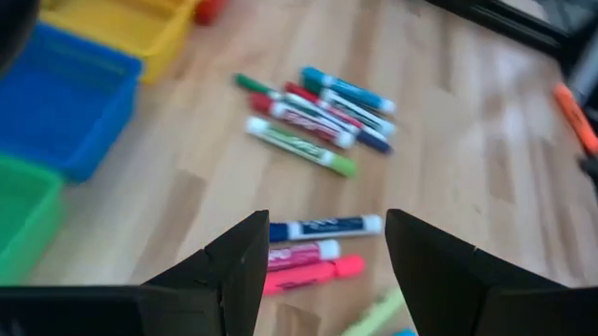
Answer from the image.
Estimate the depth separation of the surface at [578, 279] relative to the surface at [111, 141]. Measure in mm. approx. 74 millimeters
Please determine how far apart the surface at [47, 225] and the surface at [111, 141] are. Measure in mm. approx. 89 millimeters
Tell me which of the surface at [218, 107] and the surface at [84, 39] is more distant from the lens. the surface at [218, 107]
Along the viewing direction, how far away is the surface at [328, 293], in mm? approx. 275 millimeters
How far is the surface at [328, 293] from the surface at [218, 107], in mm? approx. 219 millimeters
